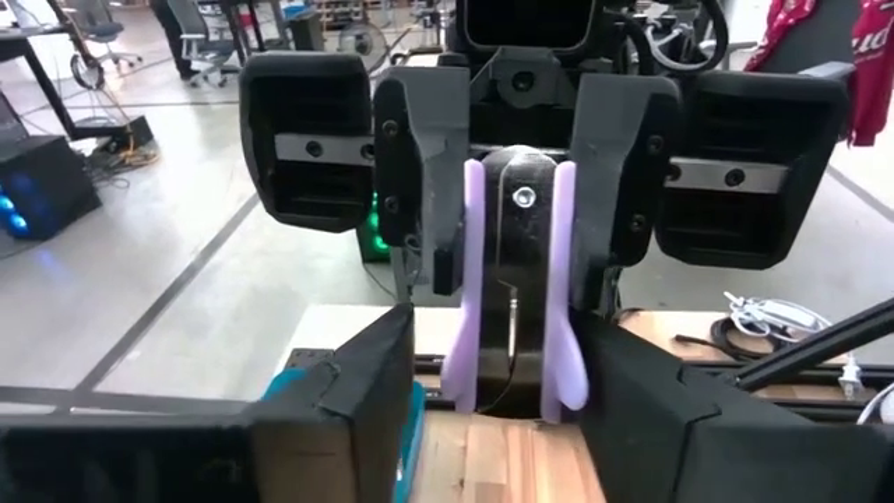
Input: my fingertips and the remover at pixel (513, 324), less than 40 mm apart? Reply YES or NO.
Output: YES
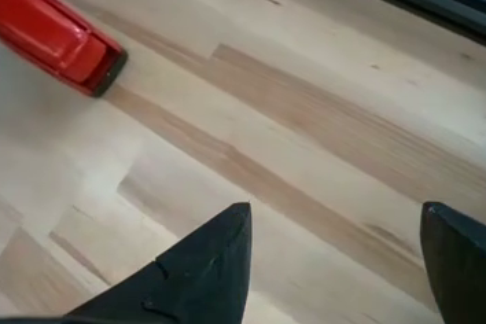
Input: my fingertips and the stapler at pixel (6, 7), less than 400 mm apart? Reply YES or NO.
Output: YES
